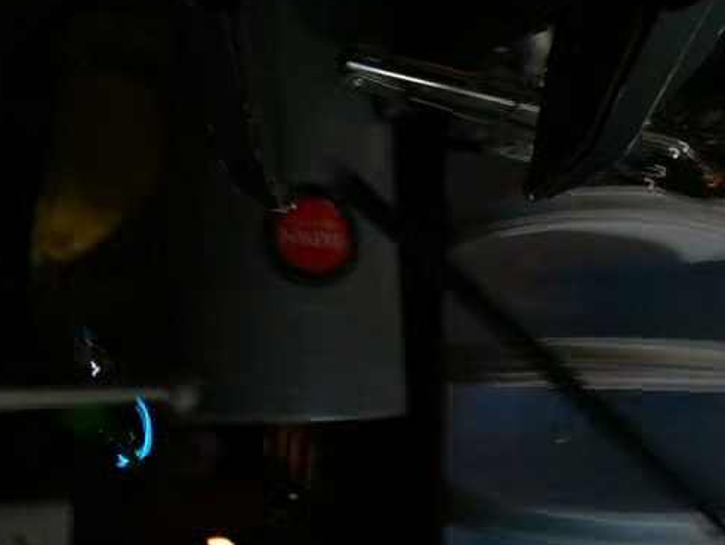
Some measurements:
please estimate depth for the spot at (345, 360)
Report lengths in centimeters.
Around 25.9 cm
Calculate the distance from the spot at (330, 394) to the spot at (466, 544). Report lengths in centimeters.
Around 22.3 cm
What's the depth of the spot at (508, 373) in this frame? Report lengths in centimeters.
Around 40.5 cm
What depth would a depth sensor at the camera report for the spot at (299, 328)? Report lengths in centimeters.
Around 25.2 cm
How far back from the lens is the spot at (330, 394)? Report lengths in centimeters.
Around 25.3 cm
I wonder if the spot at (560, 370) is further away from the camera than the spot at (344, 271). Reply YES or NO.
YES
